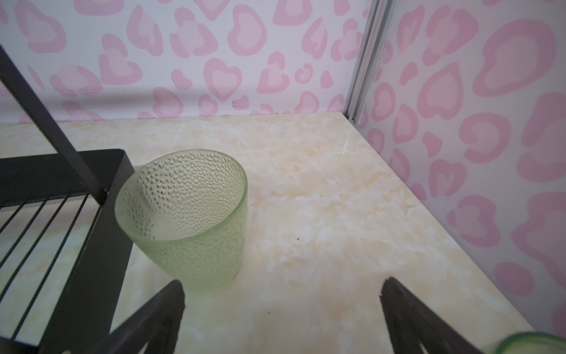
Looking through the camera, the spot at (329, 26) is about 378 millimetres away.
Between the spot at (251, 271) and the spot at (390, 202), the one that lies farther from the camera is the spot at (390, 202).
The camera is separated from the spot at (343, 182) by 287 millimetres.
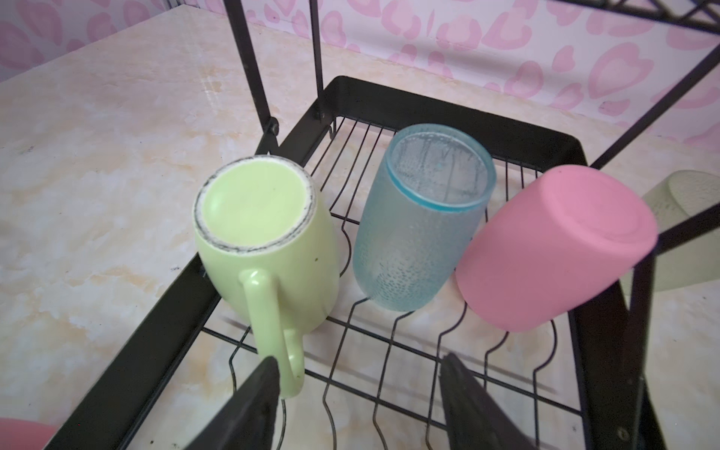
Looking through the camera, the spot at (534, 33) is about 406 millimetres away.
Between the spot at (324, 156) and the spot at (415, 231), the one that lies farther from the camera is the spot at (324, 156).
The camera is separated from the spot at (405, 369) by 203 millimetres.
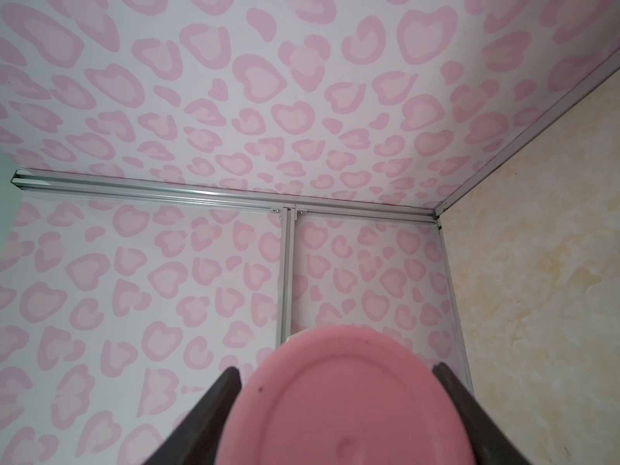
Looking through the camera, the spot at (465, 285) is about 544 millimetres away.
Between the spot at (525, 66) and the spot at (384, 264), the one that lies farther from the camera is the spot at (384, 264).
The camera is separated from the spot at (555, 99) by 380 millimetres.
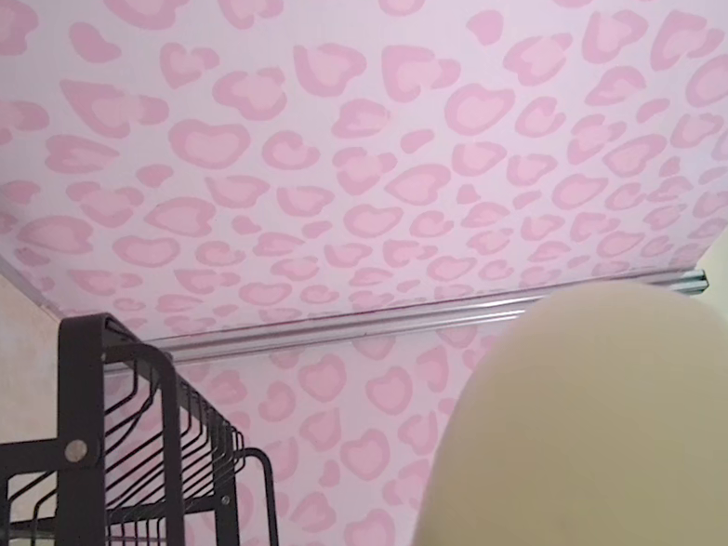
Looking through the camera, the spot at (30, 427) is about 702 millimetres away.
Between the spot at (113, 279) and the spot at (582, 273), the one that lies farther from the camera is the spot at (582, 273).
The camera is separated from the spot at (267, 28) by 522 millimetres.
